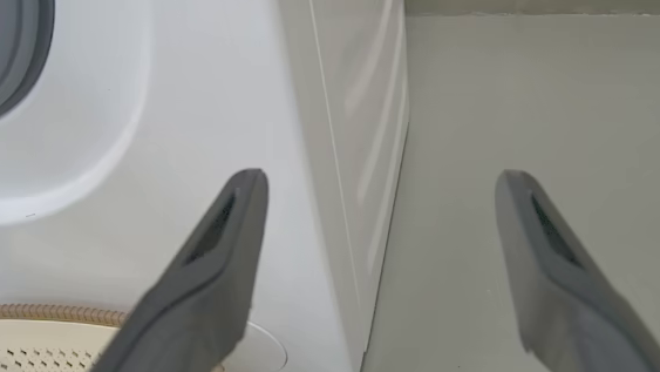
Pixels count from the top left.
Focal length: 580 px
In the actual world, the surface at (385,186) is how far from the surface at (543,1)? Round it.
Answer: approximately 25 inches
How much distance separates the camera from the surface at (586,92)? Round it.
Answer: approximately 33 inches
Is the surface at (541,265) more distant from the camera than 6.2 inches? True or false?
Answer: false
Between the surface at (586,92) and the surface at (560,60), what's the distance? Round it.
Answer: approximately 4 inches
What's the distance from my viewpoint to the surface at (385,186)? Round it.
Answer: approximately 25 inches
